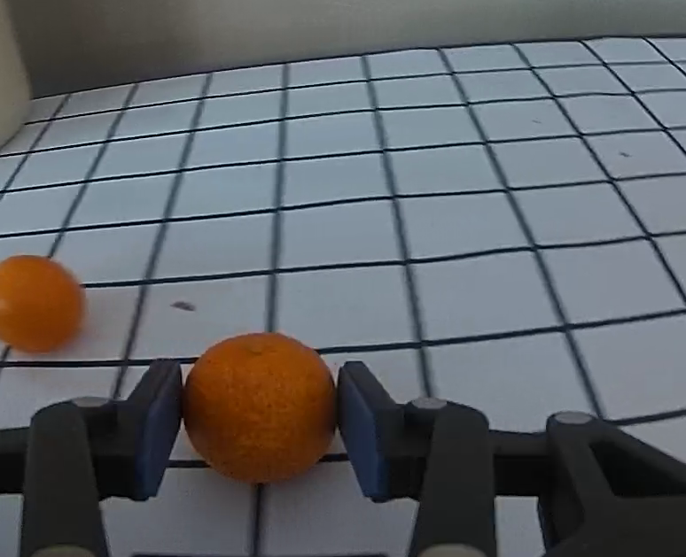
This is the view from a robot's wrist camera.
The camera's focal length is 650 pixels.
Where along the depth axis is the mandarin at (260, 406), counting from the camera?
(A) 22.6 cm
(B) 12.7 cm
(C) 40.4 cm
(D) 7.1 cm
B

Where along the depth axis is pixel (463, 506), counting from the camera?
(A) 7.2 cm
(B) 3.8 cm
A

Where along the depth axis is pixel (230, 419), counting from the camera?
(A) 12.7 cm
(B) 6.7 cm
A

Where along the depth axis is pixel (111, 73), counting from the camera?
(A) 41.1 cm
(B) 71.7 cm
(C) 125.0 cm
A

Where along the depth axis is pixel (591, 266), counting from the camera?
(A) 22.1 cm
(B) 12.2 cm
A

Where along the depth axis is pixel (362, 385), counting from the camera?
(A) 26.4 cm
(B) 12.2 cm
B

